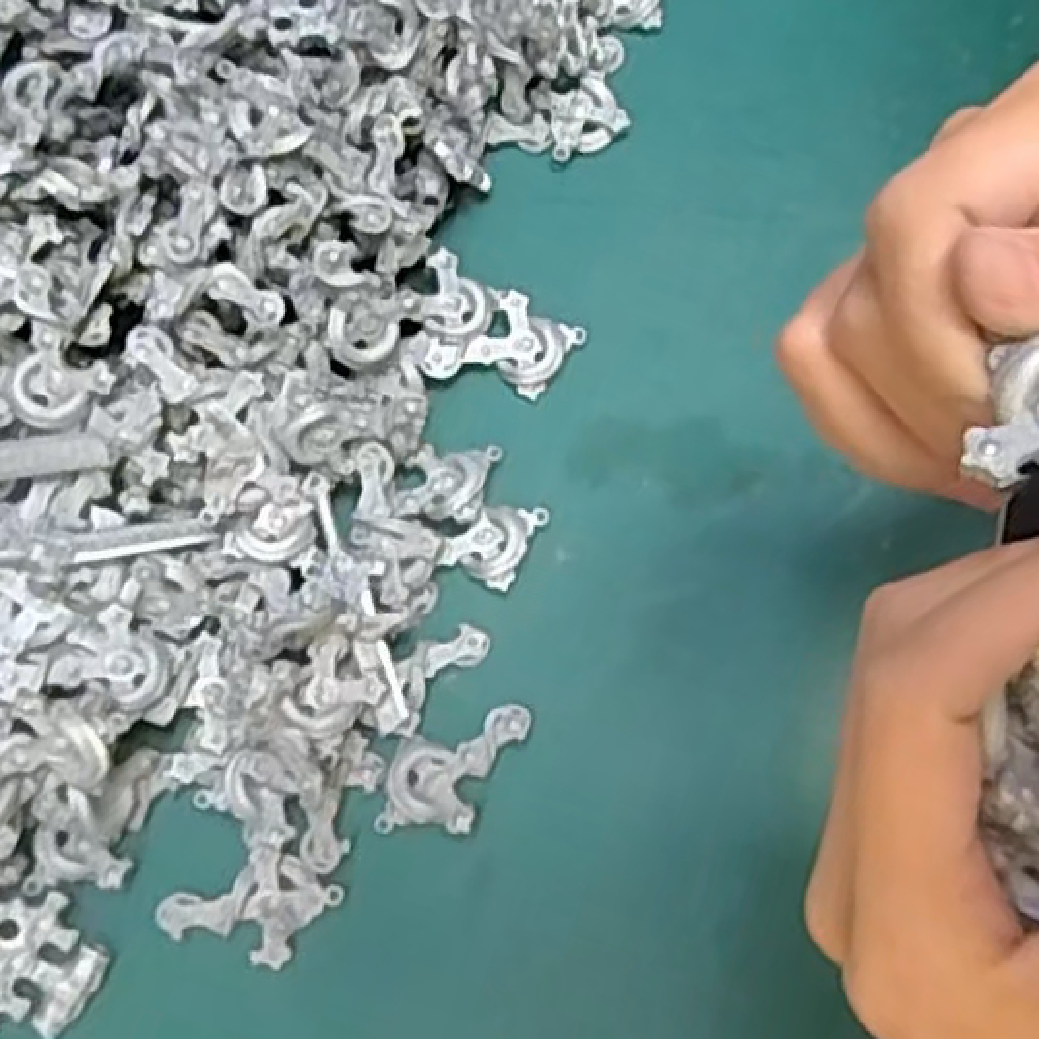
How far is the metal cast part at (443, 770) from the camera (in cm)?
37.0
